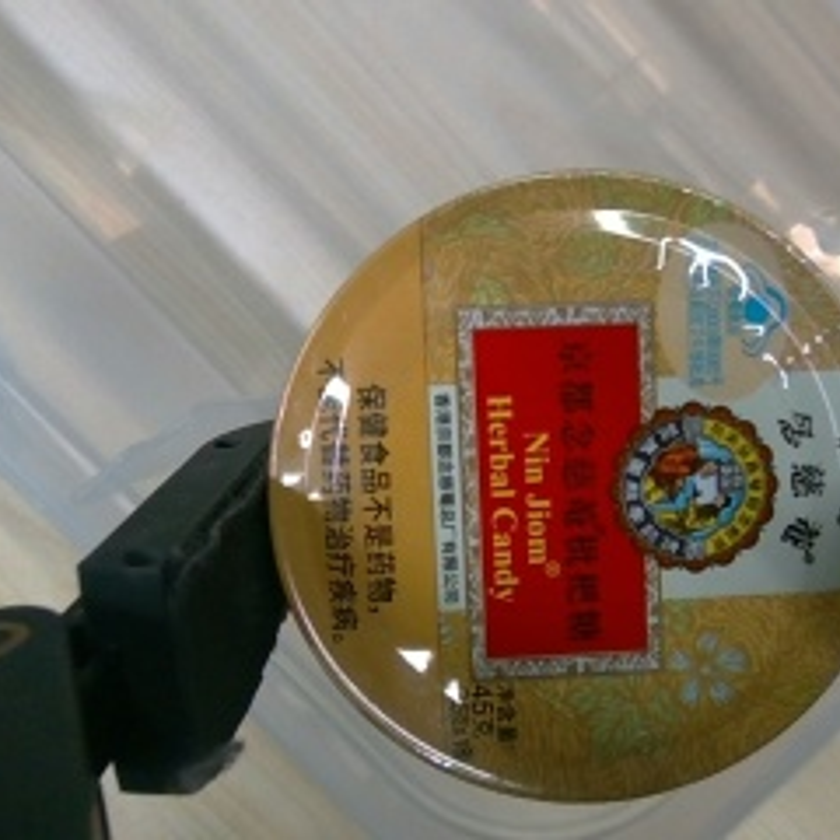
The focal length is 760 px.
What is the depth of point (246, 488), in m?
0.081
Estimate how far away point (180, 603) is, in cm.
6.4
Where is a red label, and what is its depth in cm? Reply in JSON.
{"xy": [554, 383], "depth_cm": 7.9}
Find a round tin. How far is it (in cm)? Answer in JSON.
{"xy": [586, 446], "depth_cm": 7.9}
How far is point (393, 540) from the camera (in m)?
0.080
